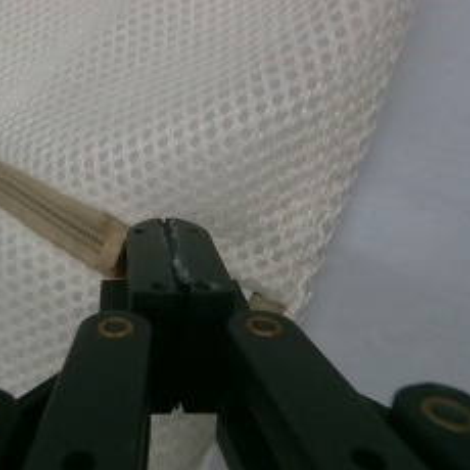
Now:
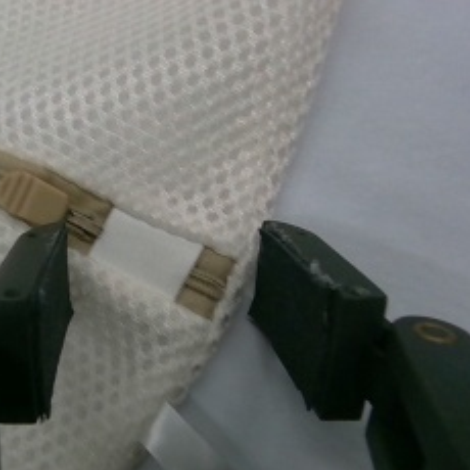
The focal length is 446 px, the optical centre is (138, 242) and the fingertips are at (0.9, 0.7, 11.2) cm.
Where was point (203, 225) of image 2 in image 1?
[252, 272]
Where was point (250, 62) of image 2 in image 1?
[303, 116]
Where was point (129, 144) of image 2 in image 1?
[184, 193]
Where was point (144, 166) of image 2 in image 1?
[197, 214]
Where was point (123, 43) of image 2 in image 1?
[181, 98]
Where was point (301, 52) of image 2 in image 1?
[355, 104]
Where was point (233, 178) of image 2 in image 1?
[284, 227]
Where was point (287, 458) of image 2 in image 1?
out of view
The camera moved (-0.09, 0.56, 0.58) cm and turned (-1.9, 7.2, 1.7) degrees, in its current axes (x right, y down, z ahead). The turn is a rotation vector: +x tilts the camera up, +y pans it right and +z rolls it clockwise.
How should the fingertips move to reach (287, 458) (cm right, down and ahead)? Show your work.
Same point in image 1: out of view, so can't triangulate
Depth by eye ≈ 11.8 cm
Right of the camera = (x − centre x) × depth / focal length = (287 − 138) × 11.8 / 446 = 3.9 cm
Down from the camera = (y − centre y) × depth / focal length = (458 − 242) × 11.8 / 446 = 5.7 cm
From the fingertips = (right, down, depth) − fingertips = (3.9, 5.7, 11.8) − (0.9, 0.7, 11.2) = (3.0, 5.0, 0.6) cm
Between the fingers? no
